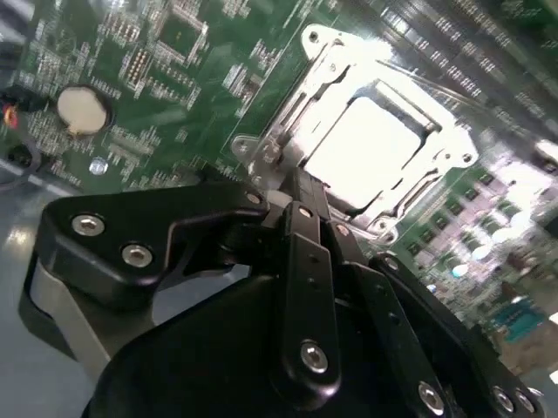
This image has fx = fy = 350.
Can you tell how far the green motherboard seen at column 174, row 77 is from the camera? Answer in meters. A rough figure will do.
The estimated depth of the green motherboard seen at column 174, row 77 from the camera is 0.15 meters.

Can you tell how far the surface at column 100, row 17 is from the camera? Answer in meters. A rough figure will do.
The estimated depth of the surface at column 100, row 17 from the camera is 0.14 meters.

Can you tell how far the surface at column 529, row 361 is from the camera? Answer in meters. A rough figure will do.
The estimated depth of the surface at column 529, row 361 from the camera is 0.21 meters.

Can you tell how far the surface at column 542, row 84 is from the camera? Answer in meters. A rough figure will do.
The estimated depth of the surface at column 542, row 84 from the camera is 0.15 meters.

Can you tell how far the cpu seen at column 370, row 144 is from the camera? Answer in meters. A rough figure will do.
The estimated depth of the cpu seen at column 370, row 144 from the camera is 0.16 meters.

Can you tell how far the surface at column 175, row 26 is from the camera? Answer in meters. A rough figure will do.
The estimated depth of the surface at column 175, row 26 from the camera is 0.14 meters.

